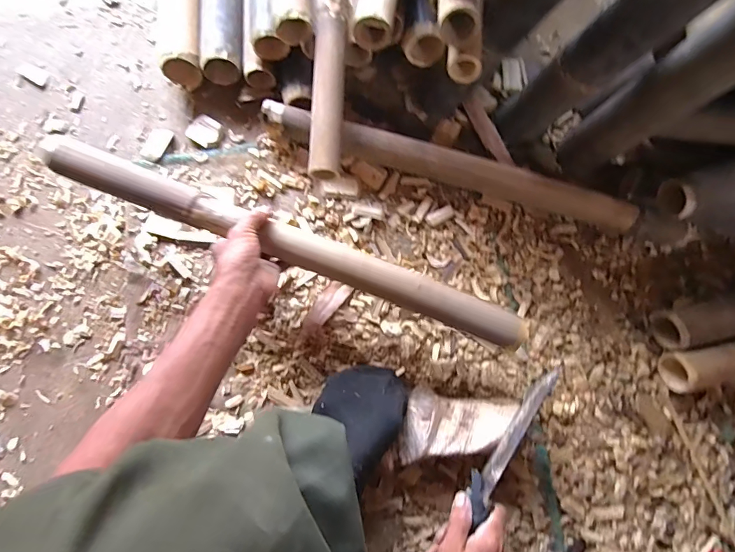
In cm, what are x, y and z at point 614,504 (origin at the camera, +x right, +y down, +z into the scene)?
(33.7, 31.2, 57.0)

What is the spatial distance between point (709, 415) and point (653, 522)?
6.55 inches

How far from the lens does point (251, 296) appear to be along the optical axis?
46.3cm

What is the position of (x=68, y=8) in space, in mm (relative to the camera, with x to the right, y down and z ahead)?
(-547, -489, 764)

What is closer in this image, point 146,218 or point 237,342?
point 237,342

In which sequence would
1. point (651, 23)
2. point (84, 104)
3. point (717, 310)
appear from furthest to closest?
1. point (84, 104)
2. point (717, 310)
3. point (651, 23)

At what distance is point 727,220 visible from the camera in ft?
1.995

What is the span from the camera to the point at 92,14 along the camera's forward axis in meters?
0.762

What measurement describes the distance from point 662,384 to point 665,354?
0.142 ft

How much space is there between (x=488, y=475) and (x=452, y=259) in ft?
0.986

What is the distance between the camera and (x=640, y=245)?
650mm

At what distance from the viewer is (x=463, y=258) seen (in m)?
0.643

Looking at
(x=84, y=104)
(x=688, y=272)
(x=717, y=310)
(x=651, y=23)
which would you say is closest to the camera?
(x=651, y=23)

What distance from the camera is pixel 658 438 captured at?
579 millimetres

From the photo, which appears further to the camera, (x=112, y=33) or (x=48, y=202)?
(x=112, y=33)

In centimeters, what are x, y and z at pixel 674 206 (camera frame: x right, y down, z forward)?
(42.5, -9.6, 57.8)

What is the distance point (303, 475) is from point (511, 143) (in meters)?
0.617

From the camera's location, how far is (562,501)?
1.861 feet

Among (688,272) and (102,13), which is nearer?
(688,272)

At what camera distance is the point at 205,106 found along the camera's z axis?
709 millimetres

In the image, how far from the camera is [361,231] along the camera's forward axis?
650 mm

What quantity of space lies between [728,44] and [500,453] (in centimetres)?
51.0

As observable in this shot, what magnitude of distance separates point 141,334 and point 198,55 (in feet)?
1.453
